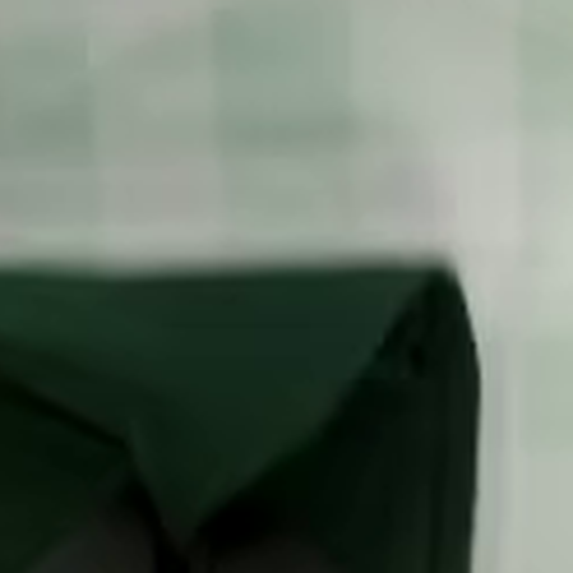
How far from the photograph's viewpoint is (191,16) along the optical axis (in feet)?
0.92

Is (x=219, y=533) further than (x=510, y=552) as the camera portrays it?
No

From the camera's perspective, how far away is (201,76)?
0.28m

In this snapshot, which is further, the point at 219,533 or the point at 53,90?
the point at 53,90

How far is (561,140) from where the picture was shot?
248 millimetres

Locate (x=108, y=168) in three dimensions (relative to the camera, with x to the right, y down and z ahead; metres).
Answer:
(-0.051, -0.034, 0.302)

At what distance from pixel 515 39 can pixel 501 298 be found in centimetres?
6.0

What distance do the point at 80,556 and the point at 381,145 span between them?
14.9 cm

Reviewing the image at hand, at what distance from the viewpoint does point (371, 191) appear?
10.62 inches

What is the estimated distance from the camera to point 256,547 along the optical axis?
153 millimetres

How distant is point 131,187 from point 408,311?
0.09 meters

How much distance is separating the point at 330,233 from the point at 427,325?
0.115 feet

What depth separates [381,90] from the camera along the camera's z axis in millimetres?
263

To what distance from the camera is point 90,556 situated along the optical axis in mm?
147

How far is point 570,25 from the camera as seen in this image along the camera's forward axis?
0.24m

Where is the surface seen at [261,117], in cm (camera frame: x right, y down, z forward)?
(-0.7, -4.4, 27.8)

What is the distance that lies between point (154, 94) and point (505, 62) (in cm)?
9.5

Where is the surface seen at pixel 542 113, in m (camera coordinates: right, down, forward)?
(0.058, -0.039, 0.249)

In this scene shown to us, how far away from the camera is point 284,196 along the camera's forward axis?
0.28 m

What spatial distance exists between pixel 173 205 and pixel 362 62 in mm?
67
